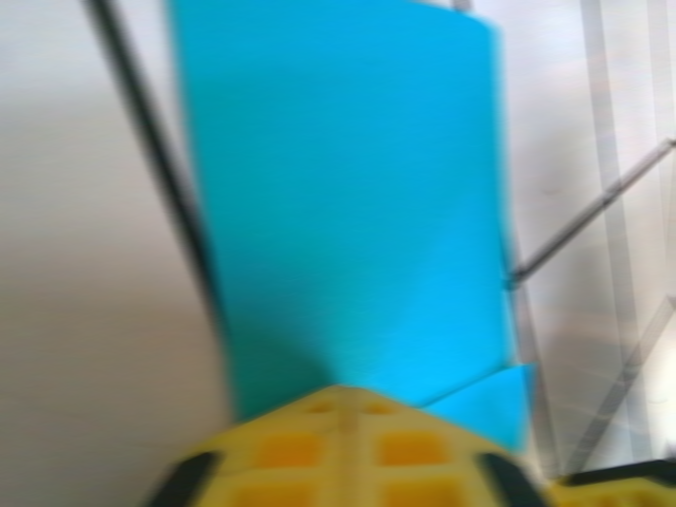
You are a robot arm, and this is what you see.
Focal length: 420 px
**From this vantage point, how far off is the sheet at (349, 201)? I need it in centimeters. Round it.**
roughly 10 cm

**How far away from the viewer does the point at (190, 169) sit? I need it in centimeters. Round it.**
roughly 7 cm

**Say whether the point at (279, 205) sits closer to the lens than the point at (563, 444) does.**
yes

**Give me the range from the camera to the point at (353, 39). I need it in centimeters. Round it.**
roughly 10 cm

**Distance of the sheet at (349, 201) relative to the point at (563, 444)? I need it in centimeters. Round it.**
roughly 15 cm

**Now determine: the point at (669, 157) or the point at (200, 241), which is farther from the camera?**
the point at (669, 157)

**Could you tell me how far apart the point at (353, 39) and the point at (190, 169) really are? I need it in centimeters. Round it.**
roughly 5 cm

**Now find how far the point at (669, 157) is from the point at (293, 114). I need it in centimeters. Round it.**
roughly 29 cm

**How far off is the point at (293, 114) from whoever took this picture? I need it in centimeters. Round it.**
roughly 9 cm

